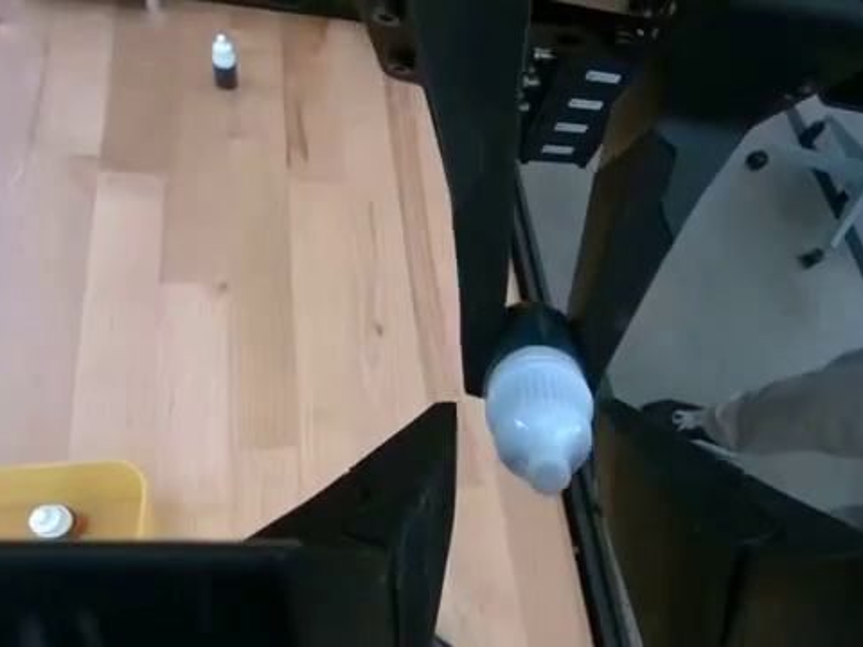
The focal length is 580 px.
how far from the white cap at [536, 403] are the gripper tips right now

1.9 cm

